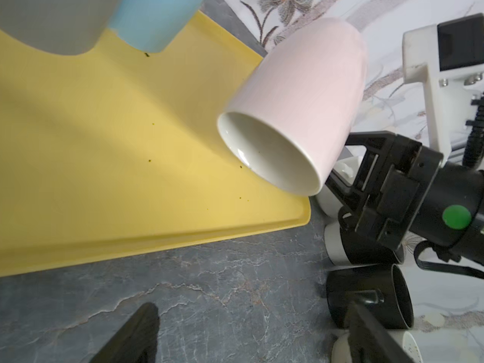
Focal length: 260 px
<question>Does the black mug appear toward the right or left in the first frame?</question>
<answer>Right.</answer>
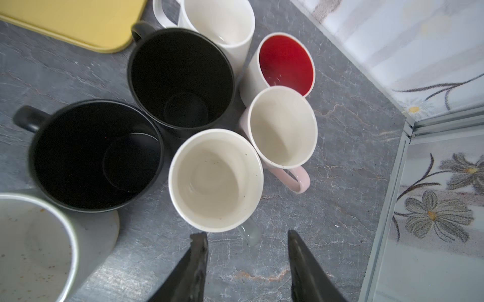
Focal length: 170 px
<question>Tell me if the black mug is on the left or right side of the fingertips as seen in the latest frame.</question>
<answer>Left.</answer>
